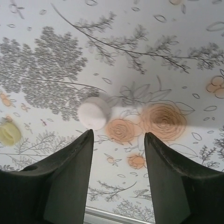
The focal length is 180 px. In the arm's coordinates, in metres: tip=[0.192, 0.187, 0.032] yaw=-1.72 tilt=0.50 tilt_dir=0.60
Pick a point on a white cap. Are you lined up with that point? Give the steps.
White cap: pixel (93, 113)
Where the gripper would land: (128, 120)
Gap right in the image: about -0.029 m
Gap up in the image: about 0.008 m
Image right, in the arm's axes = (cos(yaw), sin(yaw)) = (cos(-1.72), sin(-1.72)) = (-0.149, -0.989)
Image up, in the arm's axes = (-sin(yaw), cos(yaw)) = (0.989, -0.149)
Move = gap right * image right + gap up * image up = -0.029 * (-0.149, -0.989) + 0.008 * (0.989, -0.149) = (0.012, 0.027) m
Goal = tip + move = (0.192, 0.187) + (0.012, 0.027) = (0.204, 0.214) m
Distance to move = sqrt(0.012^2 + 0.027^2) = 0.030 m
Lined up (within 0.02 m)? 0.030 >= 0.02, so no
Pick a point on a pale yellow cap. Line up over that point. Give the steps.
Pale yellow cap: pixel (8, 134)
Where the gripper would land: (128, 120)
Gap right in the image: about -0.164 m
Gap up in the image: about -0.054 m
Image right, in the arm's axes = (cos(yaw), sin(yaw)) = (cos(-1.72), sin(-1.72)) = (-0.149, -0.989)
Image up, in the arm's axes = (-sin(yaw), cos(yaw)) = (0.989, -0.149)
Move = gap right * image right + gap up * image up = -0.164 * (-0.149, -0.989) + (-0.054) * (0.989, -0.149) = (-0.029, 0.170) m
Goal = tip + move = (0.192, 0.187) + (-0.029, 0.170) = (0.163, 0.357) m
Distance to move = sqrt((-0.029)^2 + 0.170^2) = 0.172 m
Lined up before the move (within 0.02 m)? 0.172 >= 0.02, so no
